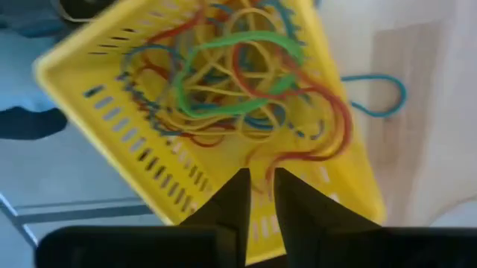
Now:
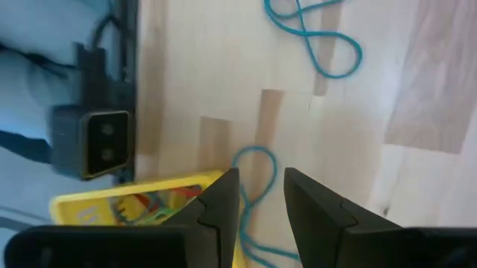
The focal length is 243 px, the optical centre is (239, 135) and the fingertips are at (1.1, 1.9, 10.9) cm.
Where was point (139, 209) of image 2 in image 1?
[156, 84]
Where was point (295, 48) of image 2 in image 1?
out of view
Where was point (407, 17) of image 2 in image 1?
out of view
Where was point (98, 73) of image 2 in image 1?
out of view
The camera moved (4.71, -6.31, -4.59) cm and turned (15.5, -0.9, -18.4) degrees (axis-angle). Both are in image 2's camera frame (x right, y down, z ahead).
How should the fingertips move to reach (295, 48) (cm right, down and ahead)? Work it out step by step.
In image 1: out of view, so can't triangulate
Depth by eye ≈ 16.3 cm
Right of the camera = (x − centre x) × depth / focal length = (295 − 239) × 16.3 / 243 = 3.8 cm
Down from the camera = (y − centre y) × depth / focal length = (48 − 135) × 16.3 / 243 = -5.8 cm
From the fingertips = (right, down, depth) − fingertips = (3.8, -5.8, 16.3) − (1.1, 1.9, 10.9) = (2.7, -7.7, 5.4) cm
Is that point where the fingertips would close? no
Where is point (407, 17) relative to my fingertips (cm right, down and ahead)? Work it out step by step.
In image 1: out of view, so can't triangulate
Depth by eye ≈ 14.8 cm
Right of the camera ≈ 10.4 cm
Down from the camera ≈ -7.3 cm
From the fingertips = (right, down, depth) − fingertips = (10.4, -7.3, 14.8) − (1.1, 1.9, 10.9) = (9.3, -9.2, 3.9) cm
Is that point where the fingertips would close? no
